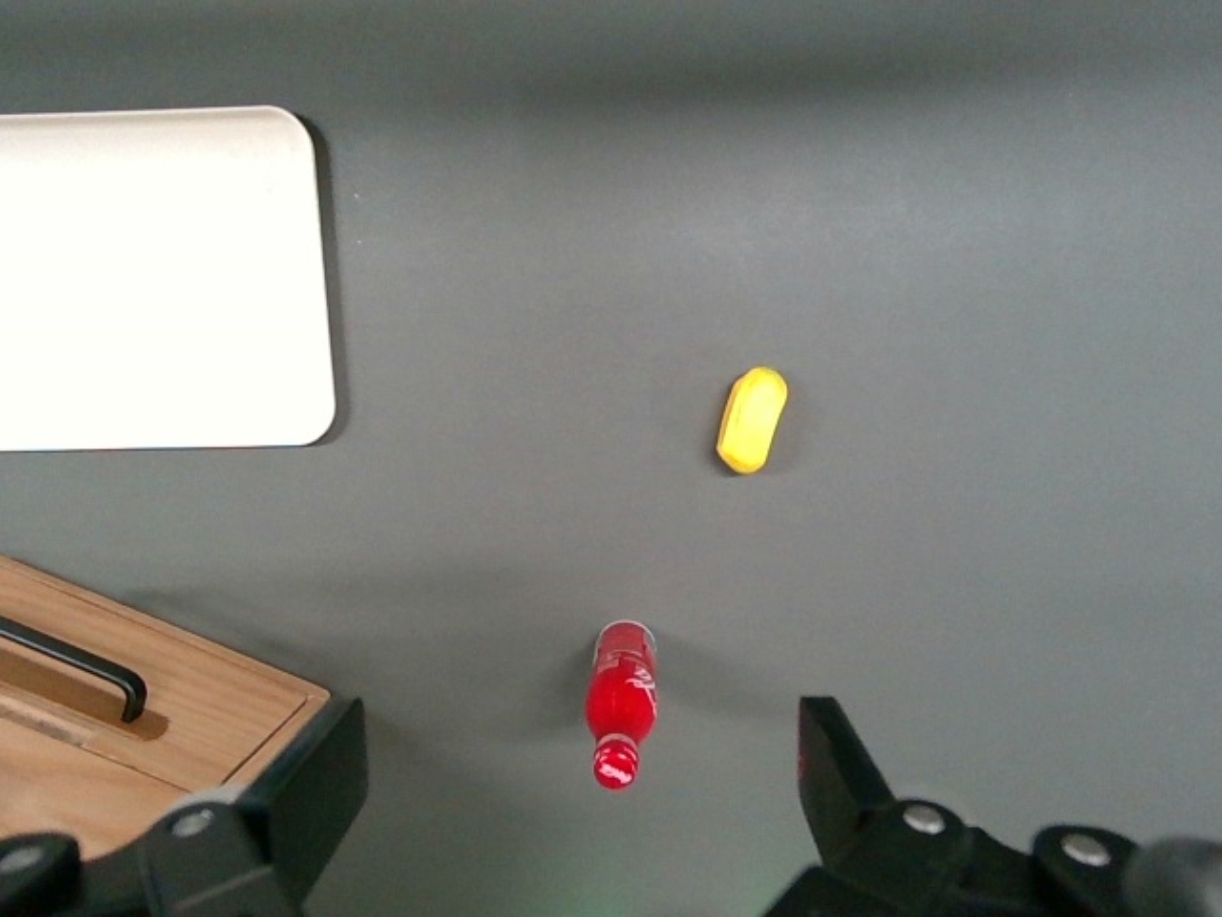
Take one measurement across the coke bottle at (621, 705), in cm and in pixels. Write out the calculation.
Real size ≈ 5.0 cm
Opposite edges: (587, 705), (655, 705)
Size in the image = 655 - 587 = 68 px
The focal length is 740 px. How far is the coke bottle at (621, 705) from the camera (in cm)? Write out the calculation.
Depth = focal length · real size / size in the image = 740 · 5.0 / 68 = 54.4 cm
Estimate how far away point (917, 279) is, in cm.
59.3
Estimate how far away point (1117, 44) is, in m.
0.56
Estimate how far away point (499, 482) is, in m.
0.62
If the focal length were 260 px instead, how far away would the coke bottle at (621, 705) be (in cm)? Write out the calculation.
Depth = focal length · real size / size in the image = 260 · 5.0 / 68 = 19.1 cm
